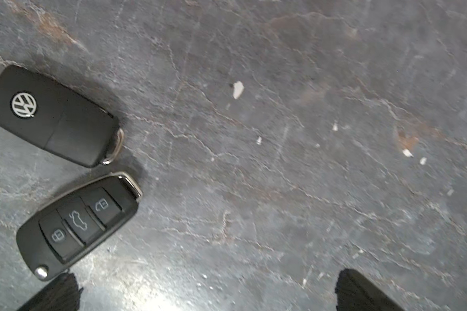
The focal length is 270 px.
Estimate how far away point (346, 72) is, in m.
0.180
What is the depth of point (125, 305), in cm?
17.4
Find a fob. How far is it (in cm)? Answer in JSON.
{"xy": [38, 109], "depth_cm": 14.2}
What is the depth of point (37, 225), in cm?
14.6
